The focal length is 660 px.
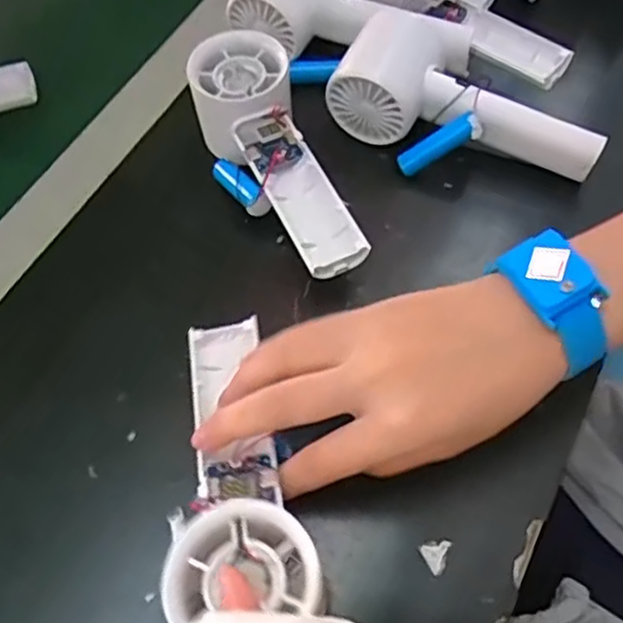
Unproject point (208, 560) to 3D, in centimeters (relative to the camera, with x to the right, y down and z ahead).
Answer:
(-3.9, 9.5, 25.3)

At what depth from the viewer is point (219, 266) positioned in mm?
377

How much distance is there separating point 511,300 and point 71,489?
0.22 m

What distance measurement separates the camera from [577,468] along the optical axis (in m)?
0.49

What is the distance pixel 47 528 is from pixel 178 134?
0.24 m

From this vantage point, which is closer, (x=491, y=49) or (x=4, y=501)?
(x=4, y=501)

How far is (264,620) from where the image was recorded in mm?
195

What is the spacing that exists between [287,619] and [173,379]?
164mm

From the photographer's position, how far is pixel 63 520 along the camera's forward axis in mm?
312

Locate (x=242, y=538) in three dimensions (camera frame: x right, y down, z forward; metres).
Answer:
(-0.027, 0.088, 0.257)

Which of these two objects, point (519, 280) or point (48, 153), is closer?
point (519, 280)

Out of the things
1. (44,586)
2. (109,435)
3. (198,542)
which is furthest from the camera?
(109,435)

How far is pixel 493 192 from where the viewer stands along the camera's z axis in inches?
15.92

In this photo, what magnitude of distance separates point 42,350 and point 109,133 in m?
0.17

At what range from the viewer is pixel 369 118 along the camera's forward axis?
395 mm

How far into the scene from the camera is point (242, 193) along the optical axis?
375mm

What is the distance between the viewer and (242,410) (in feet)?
0.90

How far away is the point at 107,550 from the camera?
0.30 metres

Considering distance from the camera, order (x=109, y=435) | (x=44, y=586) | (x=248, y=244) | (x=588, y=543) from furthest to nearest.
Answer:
1. (x=588, y=543)
2. (x=248, y=244)
3. (x=109, y=435)
4. (x=44, y=586)

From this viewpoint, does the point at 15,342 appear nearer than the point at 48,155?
Yes

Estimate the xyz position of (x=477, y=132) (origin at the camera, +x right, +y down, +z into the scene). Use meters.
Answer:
(0.093, -0.100, 0.372)

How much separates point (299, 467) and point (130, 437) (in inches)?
3.82

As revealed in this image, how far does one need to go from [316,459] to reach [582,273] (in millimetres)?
131
